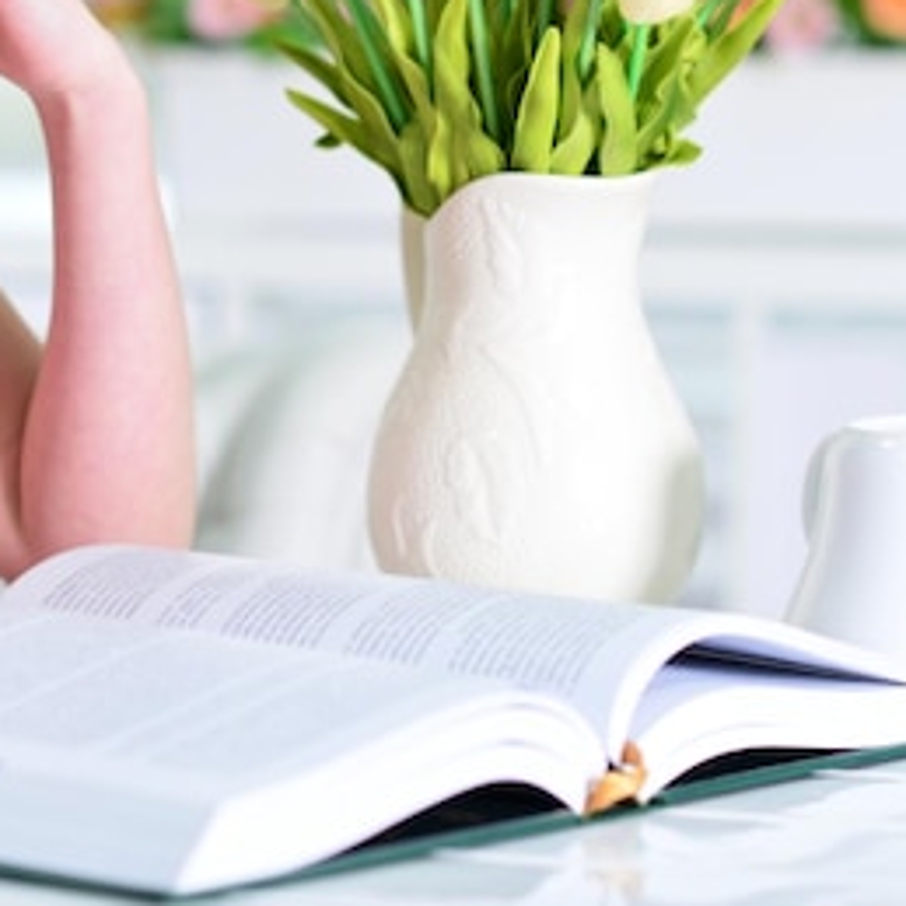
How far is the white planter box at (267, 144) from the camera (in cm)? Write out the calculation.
Opposite edges: (159, 175), (388, 175)
True span ≈ 18.3 cm
Apparent span = 388 - 159 = 229 px
Focal length ≈ 5720 px
Distance from the camera = focal length * true span / apparent span = 5720 * 18.3 / 229 = 457.1 cm
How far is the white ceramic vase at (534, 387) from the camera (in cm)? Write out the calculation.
Opposite edges: (537, 176), (537, 592)
True span ≈ 21.1 cm
Apparent span = 592 - 176 = 416 px
Distance from the camera = focal length * true span / apparent span = 5720 * 21.1 / 416 = 290.1 cm
